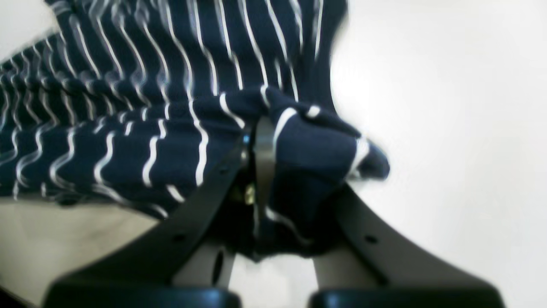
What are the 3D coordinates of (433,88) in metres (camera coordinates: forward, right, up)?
(0.228, 0.156, 0.065)

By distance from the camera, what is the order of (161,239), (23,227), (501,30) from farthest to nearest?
(23,227)
(501,30)
(161,239)

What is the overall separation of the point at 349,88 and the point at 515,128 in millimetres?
159

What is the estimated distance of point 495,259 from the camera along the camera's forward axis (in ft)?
0.73

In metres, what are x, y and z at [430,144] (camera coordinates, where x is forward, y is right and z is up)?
(0.230, 0.154, 0.009)

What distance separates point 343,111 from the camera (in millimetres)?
237

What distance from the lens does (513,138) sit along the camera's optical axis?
8.59 inches

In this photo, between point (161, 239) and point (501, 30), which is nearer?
point (161, 239)

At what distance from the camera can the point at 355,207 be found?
73 mm

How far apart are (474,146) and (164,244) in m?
0.28

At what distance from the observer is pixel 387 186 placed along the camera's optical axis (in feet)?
0.77

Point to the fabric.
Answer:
[316, 149]

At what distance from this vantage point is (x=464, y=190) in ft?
0.74

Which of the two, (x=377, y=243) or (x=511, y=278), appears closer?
(x=377, y=243)

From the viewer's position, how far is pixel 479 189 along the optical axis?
0.23 metres

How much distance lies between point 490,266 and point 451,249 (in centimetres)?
3.9

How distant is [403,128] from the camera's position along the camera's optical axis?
233 millimetres

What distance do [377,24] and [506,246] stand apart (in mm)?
250
